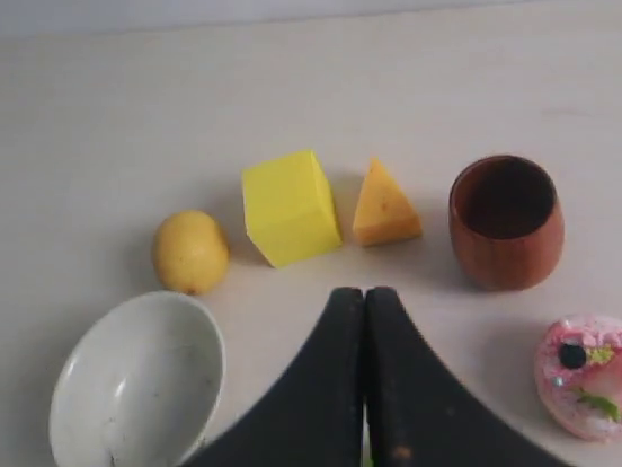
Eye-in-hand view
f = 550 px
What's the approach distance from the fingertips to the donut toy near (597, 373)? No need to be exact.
15 centimetres

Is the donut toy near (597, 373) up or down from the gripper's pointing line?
down

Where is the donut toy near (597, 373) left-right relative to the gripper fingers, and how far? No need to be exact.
right 13 centimetres

